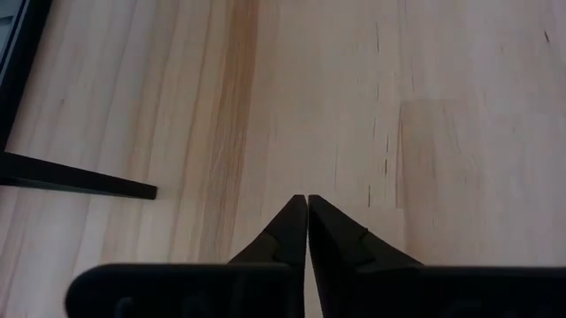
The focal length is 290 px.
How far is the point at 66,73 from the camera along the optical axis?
298 millimetres

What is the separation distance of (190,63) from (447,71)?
20.5cm

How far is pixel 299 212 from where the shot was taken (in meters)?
0.087

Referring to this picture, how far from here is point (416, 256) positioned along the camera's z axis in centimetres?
16.8

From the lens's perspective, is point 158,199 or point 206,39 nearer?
point 158,199

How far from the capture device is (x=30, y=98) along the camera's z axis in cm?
30.4

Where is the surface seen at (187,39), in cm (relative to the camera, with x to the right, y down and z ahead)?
(-9.0, -11.3, 26.2)

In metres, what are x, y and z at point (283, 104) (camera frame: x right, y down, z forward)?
(-0.001, -0.043, 0.217)

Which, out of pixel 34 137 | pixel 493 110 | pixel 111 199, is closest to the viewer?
pixel 493 110

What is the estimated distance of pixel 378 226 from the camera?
0.583 ft

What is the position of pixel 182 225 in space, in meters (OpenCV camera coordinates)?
(-0.077, 0.048, 0.216)

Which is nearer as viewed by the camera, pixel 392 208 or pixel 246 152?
pixel 392 208

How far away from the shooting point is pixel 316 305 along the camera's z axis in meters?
0.176

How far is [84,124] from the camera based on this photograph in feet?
0.892

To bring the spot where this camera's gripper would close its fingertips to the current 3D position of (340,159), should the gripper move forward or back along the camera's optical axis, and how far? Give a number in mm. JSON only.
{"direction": "forward", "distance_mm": 85}

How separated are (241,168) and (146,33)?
18.1cm

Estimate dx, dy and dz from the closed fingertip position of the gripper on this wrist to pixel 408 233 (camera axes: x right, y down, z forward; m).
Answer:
(0.064, 0.024, 0.063)

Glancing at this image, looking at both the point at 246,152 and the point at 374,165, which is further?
the point at 246,152

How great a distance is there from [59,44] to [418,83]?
370 mm

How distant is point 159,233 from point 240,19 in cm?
19.2

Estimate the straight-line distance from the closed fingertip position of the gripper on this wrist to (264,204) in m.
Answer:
0.096

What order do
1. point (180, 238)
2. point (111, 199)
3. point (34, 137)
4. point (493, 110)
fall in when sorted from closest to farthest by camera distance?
point (493, 110) < point (180, 238) < point (111, 199) < point (34, 137)

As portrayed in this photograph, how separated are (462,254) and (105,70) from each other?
0.337m

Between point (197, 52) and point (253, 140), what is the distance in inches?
4.11

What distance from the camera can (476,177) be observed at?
6.67 inches

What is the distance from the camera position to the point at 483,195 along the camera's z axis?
166 mm

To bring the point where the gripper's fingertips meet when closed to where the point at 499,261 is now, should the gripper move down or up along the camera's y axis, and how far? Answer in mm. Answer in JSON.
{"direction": "down", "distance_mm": 36}
